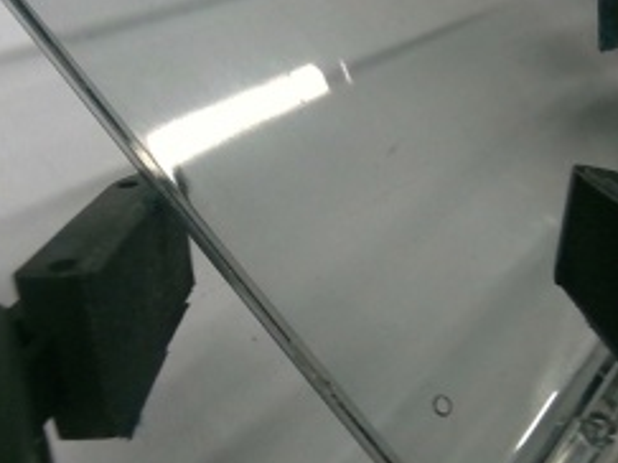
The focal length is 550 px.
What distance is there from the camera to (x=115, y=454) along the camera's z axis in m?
0.104

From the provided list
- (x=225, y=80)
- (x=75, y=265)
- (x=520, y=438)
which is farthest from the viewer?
(x=225, y=80)

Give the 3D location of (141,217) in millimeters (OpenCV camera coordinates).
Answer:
(-24, -2, 83)

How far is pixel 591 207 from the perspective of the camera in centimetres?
8.7

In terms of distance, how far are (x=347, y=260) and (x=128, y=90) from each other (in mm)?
74

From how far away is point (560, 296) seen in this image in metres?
0.156

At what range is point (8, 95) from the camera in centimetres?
14.0

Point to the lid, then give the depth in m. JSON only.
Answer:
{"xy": [329, 220], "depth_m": 0.147}

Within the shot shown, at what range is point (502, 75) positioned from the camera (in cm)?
20.7

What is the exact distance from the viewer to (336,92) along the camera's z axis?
0.571 feet

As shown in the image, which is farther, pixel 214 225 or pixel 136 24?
pixel 136 24

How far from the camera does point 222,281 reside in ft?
0.421

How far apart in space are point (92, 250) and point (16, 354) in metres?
0.016

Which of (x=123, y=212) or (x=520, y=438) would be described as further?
(x=520, y=438)

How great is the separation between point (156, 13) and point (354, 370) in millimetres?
120

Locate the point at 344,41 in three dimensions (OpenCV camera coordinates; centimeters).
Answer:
(1.2, -6.5, 18.9)

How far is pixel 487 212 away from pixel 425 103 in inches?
1.76

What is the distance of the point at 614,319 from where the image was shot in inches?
3.25
